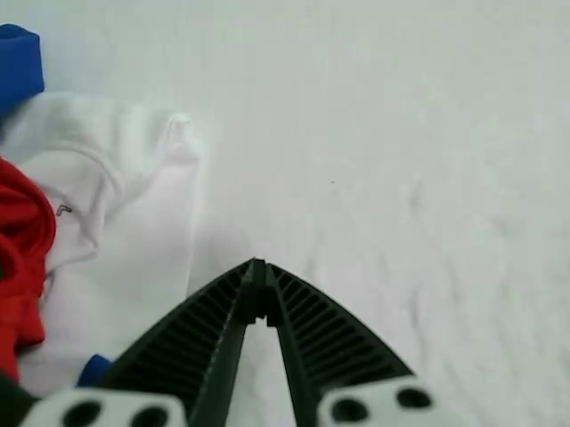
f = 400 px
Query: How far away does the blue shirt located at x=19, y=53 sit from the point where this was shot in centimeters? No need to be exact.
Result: 15 centimeters
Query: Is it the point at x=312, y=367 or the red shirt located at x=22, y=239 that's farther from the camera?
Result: The red shirt located at x=22, y=239
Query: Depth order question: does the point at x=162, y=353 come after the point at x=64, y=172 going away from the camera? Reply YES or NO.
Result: NO
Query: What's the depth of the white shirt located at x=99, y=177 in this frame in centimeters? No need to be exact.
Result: 15 centimeters
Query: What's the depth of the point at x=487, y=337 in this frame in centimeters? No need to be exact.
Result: 14 centimeters
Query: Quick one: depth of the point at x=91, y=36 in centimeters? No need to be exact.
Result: 19 centimeters
